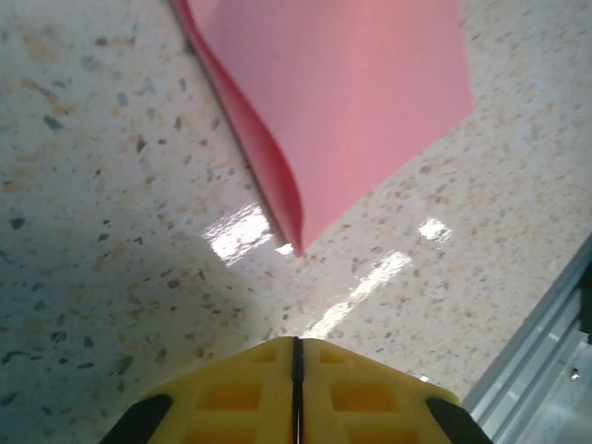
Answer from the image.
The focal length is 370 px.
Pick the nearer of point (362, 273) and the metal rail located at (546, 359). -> Point (362, 273) is in front.
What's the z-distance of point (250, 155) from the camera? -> About 9.0cm.
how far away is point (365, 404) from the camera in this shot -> It's about 7.1cm away.
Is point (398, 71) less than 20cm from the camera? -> Yes.
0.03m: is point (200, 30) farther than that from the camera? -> Yes.
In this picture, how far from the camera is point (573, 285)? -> The depth is 24.9cm.
